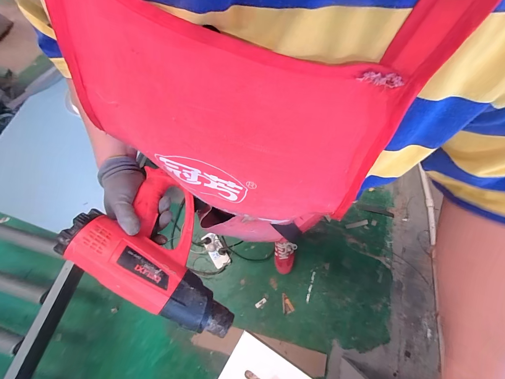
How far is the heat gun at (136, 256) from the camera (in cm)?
35.8
